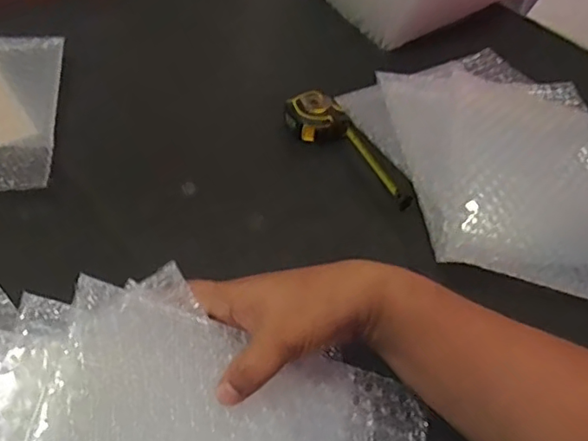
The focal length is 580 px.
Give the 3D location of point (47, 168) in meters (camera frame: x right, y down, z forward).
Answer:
(-0.231, -0.048, 0.528)

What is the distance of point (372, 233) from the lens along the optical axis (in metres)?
0.522

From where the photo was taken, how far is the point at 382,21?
73.1 centimetres

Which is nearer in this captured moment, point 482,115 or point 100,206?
point 100,206

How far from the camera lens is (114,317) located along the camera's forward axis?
0.314m

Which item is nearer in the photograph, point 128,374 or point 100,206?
point 128,374

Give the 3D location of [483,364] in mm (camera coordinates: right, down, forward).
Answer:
(106, 82, 329)

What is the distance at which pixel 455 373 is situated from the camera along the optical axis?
0.330 meters

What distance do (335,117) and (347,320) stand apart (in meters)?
0.315

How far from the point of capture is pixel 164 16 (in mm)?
903

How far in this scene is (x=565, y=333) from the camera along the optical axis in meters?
0.501

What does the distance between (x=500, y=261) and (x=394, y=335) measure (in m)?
0.180

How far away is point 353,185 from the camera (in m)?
0.573

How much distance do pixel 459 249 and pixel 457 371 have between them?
0.160 meters

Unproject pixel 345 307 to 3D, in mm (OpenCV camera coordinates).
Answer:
(28, 50, 326)

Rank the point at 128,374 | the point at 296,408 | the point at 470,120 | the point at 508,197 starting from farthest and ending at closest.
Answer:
the point at 470,120 → the point at 508,197 → the point at 296,408 → the point at 128,374

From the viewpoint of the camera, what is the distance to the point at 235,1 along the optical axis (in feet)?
2.877

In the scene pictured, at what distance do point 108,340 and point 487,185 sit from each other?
0.361m

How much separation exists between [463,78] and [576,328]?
272mm

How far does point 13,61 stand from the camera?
2.051ft

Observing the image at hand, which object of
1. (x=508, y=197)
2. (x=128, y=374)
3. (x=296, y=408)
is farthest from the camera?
(x=508, y=197)

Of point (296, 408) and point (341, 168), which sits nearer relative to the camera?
point (296, 408)

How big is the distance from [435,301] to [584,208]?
0.936 ft
